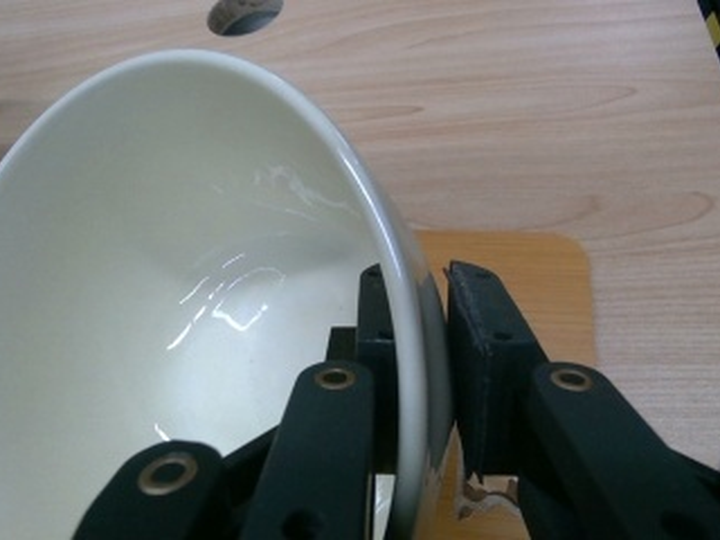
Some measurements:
Say how far the bowl at [165, 338] is from the spot at pixel [439, 23]. I need it in cm.

21.3 centimeters

What's the camera depth reading for the wooden coaster at [538, 280] in cm?

17.9 centimeters

What's the range from the camera to the spot at pixel [642, 304] in cm?

16.9 centimeters

Estimate depth: the bowl at [165, 338]. I need it in cm.

18.5 centimeters

depth of the spot at pixel [592, 399]
I need it in cm.

6.2 centimeters

Based on this photo, what's the distance between the wooden coaster at [538, 280] and the spot at pixel [34, 277] in cm?

17.3 centimeters

